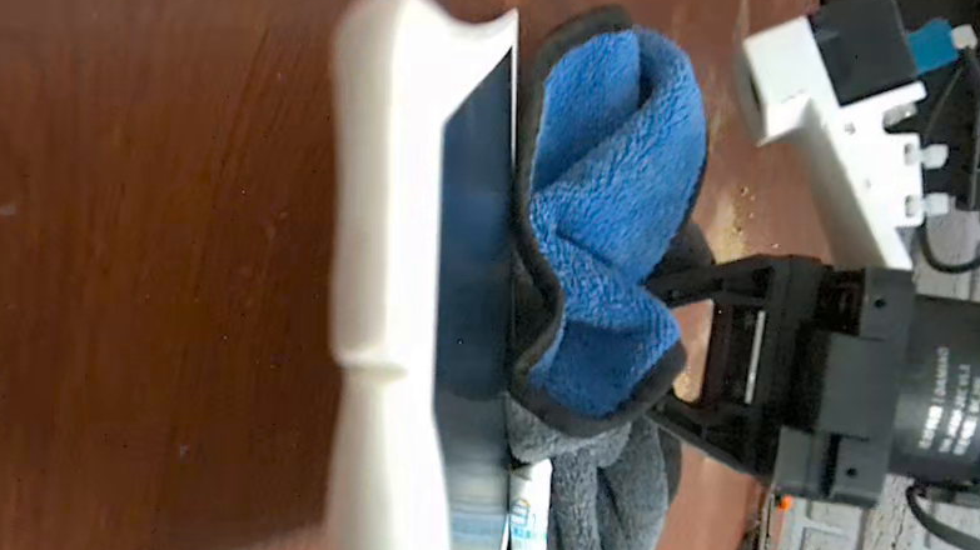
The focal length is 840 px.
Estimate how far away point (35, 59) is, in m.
0.15
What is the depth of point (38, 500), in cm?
16.5
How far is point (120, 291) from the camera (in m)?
0.17
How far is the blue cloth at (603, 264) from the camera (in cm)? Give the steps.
Physical size ≈ 12.7 cm
Endpoints: (582, 413), (637, 29)
Size in pixels = √((637 - 582)² + (413 - 29)²) = 388 px
Depth = focal length × physical size / size in pixels = 840 × 12.7 / 388 = 27.5 cm
